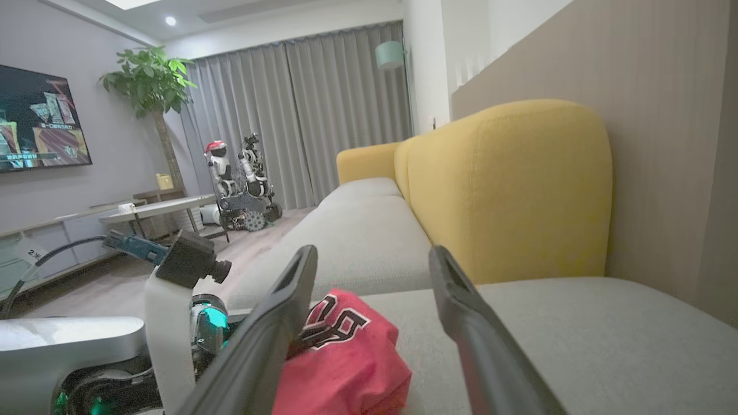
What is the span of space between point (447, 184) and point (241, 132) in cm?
375.8

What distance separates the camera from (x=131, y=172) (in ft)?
9.288

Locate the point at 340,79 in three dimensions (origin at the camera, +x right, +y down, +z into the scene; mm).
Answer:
(-356, -1874, 3515)

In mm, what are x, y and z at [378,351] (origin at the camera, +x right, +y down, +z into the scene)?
(7, 95, 224)

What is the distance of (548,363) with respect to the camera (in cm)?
29.5

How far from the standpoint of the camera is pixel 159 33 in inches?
128.78

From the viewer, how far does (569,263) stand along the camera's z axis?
583mm

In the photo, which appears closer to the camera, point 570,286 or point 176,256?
point 176,256

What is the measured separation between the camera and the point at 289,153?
3.761 meters

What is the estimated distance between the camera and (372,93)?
3540mm

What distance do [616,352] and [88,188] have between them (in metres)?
3.448

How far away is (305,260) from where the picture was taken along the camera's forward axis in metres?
0.100

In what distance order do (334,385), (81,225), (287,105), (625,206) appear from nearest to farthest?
1. (334,385)
2. (625,206)
3. (81,225)
4. (287,105)

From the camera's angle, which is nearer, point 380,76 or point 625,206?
point 625,206

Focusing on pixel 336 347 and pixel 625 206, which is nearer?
pixel 336 347

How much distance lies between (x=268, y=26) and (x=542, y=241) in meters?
4.055

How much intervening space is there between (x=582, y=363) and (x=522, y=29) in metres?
1.575

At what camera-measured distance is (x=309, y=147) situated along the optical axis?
3.733 metres

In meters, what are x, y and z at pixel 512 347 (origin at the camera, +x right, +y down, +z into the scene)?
(0.034, 0.028, 0.067)

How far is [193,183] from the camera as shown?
12.304ft

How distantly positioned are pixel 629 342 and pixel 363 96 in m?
3.729

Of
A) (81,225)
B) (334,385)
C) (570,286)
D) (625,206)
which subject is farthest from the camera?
(81,225)

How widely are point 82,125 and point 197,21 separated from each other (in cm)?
179.6
